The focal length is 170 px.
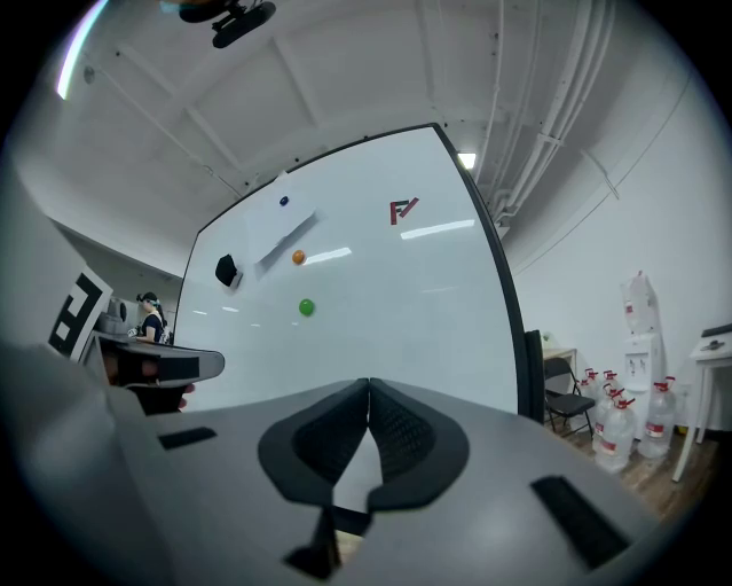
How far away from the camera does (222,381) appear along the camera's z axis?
359 millimetres

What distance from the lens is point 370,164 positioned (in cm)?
38.8

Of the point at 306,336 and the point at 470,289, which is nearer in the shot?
the point at 470,289

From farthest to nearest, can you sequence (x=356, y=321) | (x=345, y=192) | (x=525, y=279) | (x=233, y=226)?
(x=525, y=279)
(x=233, y=226)
(x=345, y=192)
(x=356, y=321)

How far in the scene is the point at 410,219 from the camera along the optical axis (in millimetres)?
305

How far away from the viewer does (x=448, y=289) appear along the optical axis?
0.252m

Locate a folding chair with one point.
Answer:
(563, 400)

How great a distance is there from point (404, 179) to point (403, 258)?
19.9 centimetres

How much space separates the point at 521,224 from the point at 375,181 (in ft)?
11.714

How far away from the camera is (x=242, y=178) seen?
7.561 feet

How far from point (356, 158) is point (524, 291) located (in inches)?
146.60

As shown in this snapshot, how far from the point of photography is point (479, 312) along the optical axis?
22.7 centimetres

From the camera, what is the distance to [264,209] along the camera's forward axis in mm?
489

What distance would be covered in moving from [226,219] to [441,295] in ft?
2.816

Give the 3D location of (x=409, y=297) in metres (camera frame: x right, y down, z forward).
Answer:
(0.069, 0.007, 0.268)

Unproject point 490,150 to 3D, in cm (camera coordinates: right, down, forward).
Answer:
(186.3, -213.6, 180.8)

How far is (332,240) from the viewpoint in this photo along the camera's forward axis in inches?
13.82

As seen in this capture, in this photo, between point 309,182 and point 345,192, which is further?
point 309,182
